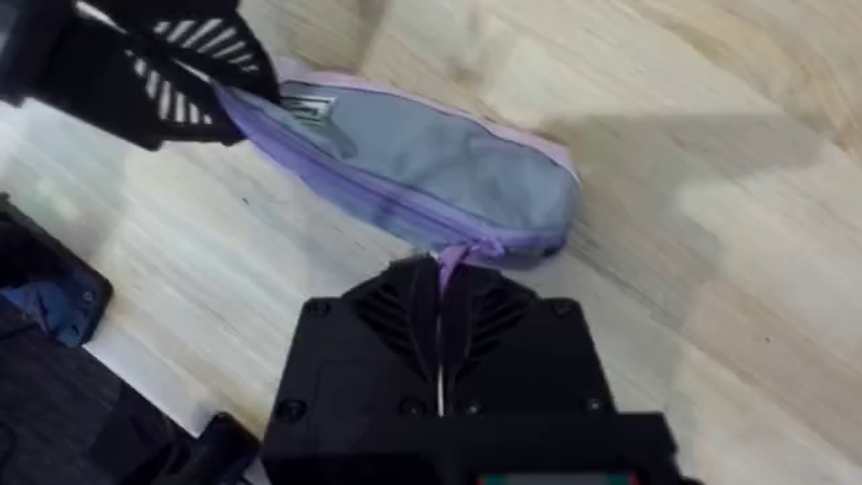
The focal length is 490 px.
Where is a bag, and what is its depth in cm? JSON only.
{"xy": [462, 183], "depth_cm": 24.9}
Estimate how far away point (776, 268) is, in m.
0.292
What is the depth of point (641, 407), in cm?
32.5
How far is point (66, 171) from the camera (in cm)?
39.4
